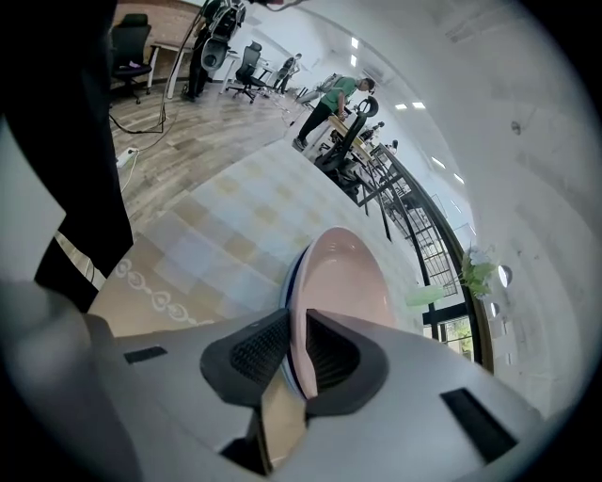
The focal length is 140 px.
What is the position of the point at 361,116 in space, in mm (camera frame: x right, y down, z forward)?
(472, -936, 821)

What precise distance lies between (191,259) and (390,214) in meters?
4.35

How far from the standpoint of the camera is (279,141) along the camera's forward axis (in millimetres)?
338

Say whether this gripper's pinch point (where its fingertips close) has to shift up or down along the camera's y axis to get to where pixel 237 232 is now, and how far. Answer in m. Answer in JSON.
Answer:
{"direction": "up", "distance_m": 0.062}

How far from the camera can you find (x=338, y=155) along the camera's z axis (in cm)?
108.5

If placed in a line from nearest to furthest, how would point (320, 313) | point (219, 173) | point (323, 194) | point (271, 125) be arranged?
point (320, 313), point (219, 173), point (323, 194), point (271, 125)

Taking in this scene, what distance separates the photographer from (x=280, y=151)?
318 mm

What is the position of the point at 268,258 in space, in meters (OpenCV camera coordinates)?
(-0.040, 0.024, 0.181)

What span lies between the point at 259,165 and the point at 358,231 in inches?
11.56

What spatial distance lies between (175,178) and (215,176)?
1.13m

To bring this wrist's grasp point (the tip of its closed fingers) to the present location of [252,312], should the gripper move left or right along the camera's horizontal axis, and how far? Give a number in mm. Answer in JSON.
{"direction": "left", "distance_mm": 44}

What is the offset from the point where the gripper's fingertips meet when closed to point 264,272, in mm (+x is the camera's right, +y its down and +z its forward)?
(-35, -13, 63)

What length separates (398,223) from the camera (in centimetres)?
349.1

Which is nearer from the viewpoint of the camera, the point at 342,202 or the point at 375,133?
the point at 342,202

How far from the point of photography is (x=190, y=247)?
130mm

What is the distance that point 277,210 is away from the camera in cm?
22.6

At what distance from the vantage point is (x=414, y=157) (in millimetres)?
3228

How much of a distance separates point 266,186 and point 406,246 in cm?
437.3

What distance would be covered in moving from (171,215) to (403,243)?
4.33 metres

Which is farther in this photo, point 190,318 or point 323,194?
point 323,194

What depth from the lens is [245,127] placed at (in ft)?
5.48

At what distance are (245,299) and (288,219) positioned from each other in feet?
0.46

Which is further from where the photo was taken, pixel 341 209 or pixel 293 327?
pixel 341 209

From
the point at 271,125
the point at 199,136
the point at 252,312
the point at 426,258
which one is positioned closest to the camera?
the point at 252,312

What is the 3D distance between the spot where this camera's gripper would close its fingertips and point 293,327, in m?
0.02

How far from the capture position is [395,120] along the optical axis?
2824 mm

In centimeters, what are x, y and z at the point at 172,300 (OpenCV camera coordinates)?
(-11.8, 5.6, 10.0)
